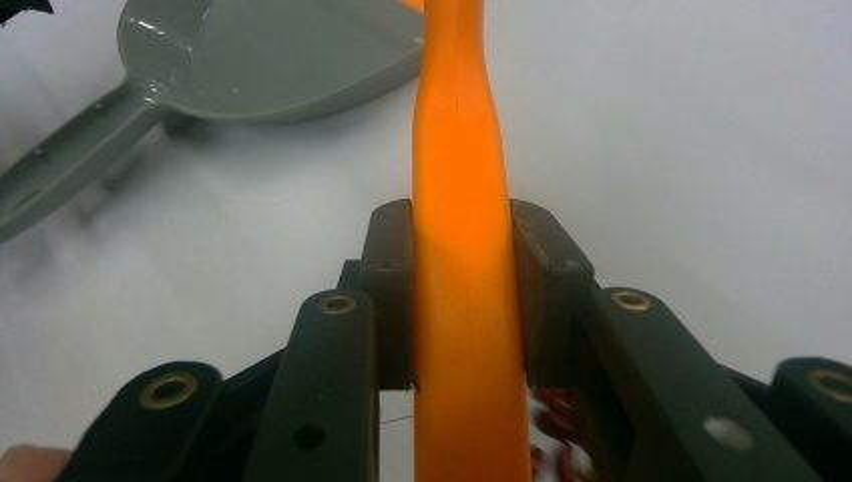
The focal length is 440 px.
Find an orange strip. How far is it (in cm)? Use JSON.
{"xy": [471, 436], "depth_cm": 8.0}
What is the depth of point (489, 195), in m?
0.090
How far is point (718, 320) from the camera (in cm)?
16.6
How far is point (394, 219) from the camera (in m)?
0.098
